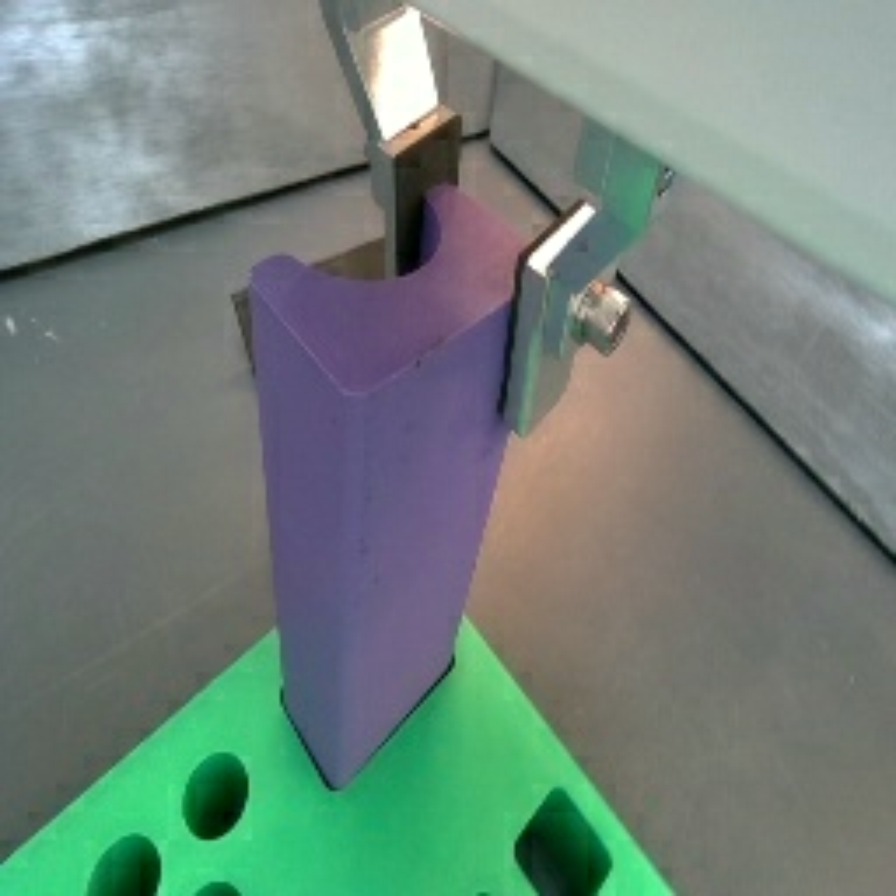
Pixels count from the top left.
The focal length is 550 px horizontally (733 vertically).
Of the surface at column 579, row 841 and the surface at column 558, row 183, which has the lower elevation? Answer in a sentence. The one that's lower is the surface at column 558, row 183.
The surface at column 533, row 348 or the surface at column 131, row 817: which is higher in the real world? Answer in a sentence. The one that's higher is the surface at column 533, row 348.
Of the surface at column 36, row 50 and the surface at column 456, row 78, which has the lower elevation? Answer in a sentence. The one that's lower is the surface at column 456, row 78.
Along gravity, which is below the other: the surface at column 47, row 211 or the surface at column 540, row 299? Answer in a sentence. The one that's lower is the surface at column 47, row 211.
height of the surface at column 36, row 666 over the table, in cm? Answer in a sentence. Relative to the table, the height of the surface at column 36, row 666 is 0.0 centimetres.
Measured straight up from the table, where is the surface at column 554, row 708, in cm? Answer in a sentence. Relative to the table, the height of the surface at column 554, row 708 is 0.0 centimetres.
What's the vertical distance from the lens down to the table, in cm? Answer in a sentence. The lens's height over the table is 25.8 centimetres.
